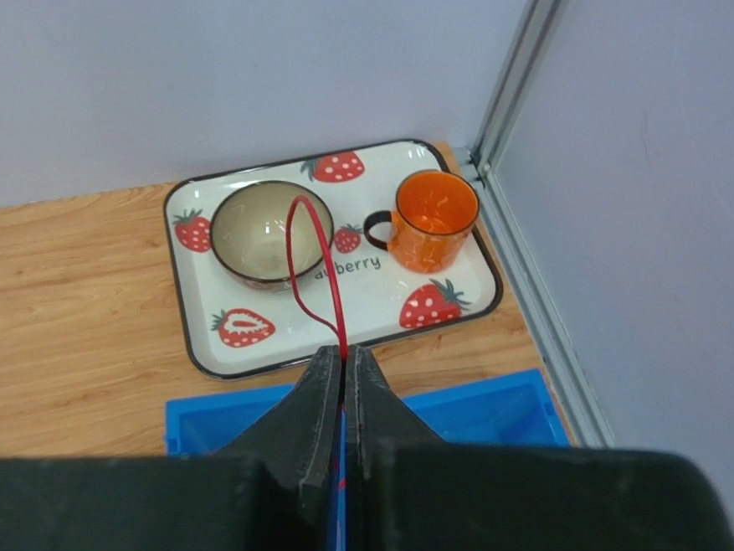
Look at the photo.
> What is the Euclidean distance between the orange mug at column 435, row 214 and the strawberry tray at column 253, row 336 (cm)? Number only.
24.1
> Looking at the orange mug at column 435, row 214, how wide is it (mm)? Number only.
87
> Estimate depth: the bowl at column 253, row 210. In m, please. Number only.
0.596
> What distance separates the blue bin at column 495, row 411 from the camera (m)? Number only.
0.493
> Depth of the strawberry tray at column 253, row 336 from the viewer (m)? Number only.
0.580
